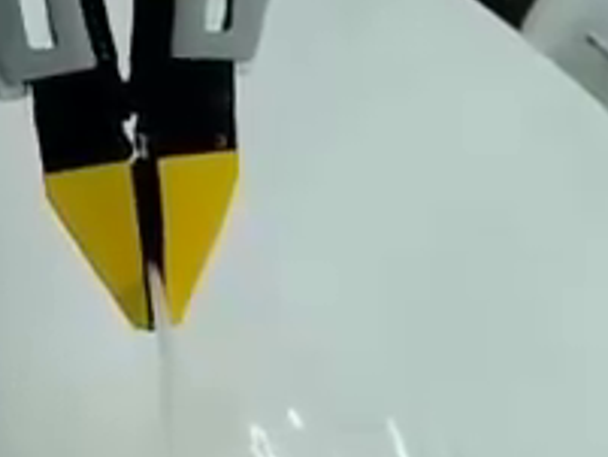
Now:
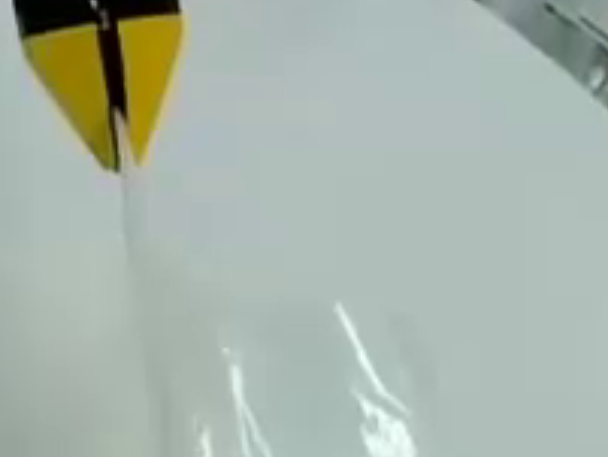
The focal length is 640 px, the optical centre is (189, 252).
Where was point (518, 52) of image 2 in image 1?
[562, 96]
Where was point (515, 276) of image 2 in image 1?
[554, 338]
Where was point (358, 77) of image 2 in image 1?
[401, 118]
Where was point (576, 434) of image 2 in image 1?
out of view
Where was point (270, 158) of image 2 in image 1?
[310, 209]
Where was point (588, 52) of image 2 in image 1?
out of view
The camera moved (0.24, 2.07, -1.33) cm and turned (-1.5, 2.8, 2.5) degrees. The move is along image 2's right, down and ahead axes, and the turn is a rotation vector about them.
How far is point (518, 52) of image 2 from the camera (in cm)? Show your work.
Same point in image 1: (562, 96)
Lens distortion: too large to triangulate
Depth by eye ≈ 103.6 cm
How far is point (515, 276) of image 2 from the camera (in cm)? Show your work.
Same point in image 1: (554, 338)
Lens distortion: too large to triangulate
Depth by eye ≈ 41.5 cm
